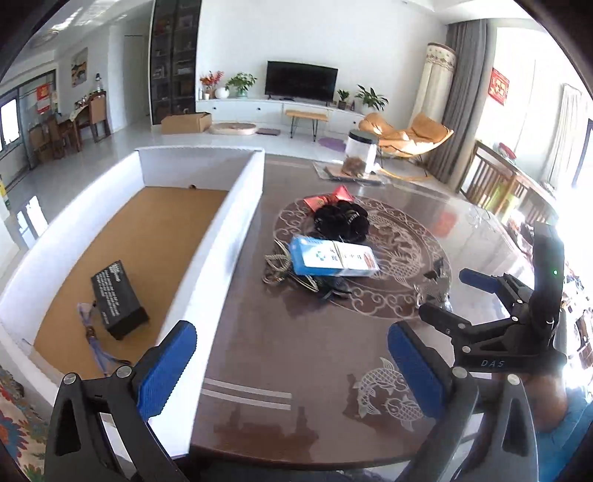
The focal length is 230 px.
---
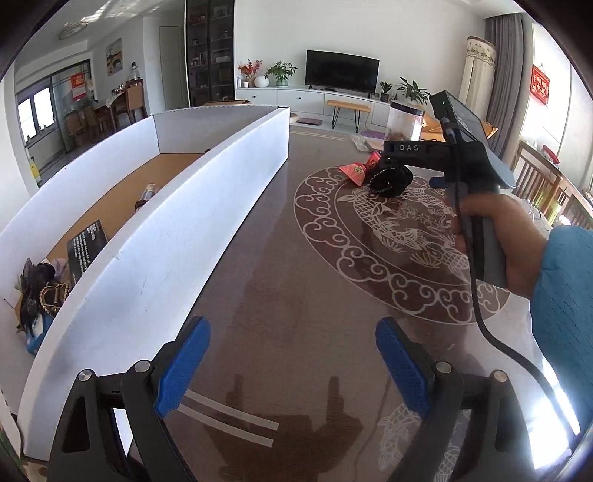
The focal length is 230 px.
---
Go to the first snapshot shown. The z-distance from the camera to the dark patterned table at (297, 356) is 237 millimetres.
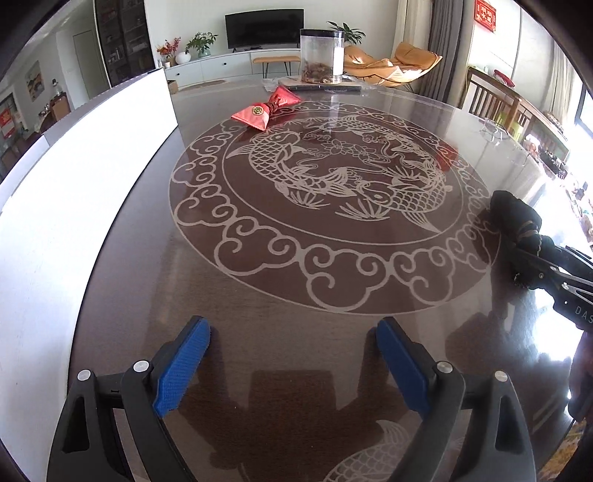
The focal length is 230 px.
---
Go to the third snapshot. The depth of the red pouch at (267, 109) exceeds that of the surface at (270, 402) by 138 millimetres.
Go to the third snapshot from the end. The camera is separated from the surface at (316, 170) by 576 millimetres.
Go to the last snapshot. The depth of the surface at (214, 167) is 197 millimetres.
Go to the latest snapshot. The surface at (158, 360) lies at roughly 72 millimetres from the camera.
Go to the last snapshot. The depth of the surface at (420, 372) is 65 millimetres.
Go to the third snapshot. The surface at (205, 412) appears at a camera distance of 91 millimetres.
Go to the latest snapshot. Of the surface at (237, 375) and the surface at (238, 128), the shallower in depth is the surface at (237, 375).
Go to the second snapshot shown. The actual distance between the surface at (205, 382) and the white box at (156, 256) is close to 96 millimetres.
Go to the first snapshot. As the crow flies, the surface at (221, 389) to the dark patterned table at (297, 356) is 91 millimetres.
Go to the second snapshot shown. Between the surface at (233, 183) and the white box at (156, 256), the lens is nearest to the white box at (156, 256).
